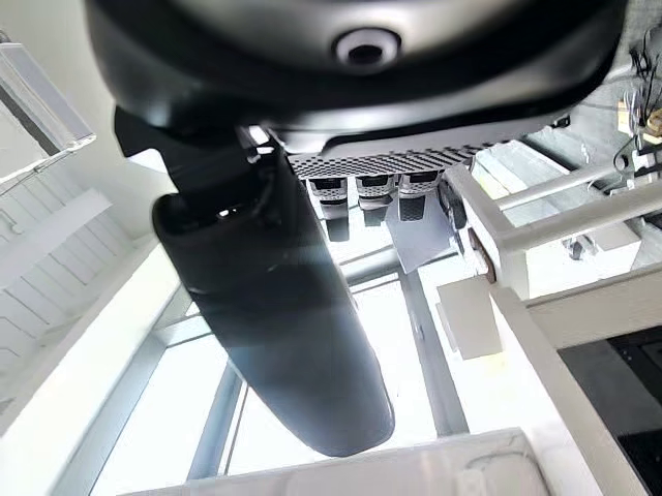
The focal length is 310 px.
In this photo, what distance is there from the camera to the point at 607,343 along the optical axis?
1.397 feet

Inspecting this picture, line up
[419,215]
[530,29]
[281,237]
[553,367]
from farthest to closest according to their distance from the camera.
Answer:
[553,367], [419,215], [281,237], [530,29]

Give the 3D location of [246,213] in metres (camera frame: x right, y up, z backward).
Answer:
(-0.017, 0.009, -0.063)

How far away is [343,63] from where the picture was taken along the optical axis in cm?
5.1

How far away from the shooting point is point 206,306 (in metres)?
0.07

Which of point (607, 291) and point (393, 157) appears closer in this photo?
point (393, 157)

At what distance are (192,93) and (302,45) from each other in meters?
0.02

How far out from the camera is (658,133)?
0.82m

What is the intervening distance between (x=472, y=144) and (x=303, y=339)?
0.06 metres

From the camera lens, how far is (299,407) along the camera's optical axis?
0.09 meters

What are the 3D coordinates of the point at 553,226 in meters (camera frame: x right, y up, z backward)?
(0.436, 0.063, -0.611)

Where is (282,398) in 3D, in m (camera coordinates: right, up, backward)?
(-0.012, -0.037, -0.084)

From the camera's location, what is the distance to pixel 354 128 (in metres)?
0.06

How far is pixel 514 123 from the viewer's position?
2.34 inches

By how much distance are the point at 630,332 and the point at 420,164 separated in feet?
1.73

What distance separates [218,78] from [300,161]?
2.7 centimetres

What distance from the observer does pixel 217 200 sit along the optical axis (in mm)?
63

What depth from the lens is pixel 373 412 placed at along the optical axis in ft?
0.30

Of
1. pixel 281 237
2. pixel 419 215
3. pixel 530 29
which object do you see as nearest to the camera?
pixel 530 29

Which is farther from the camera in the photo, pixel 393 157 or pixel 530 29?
pixel 393 157

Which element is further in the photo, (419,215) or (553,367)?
(553,367)

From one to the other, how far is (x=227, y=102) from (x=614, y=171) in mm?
1360

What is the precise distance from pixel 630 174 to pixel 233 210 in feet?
4.28
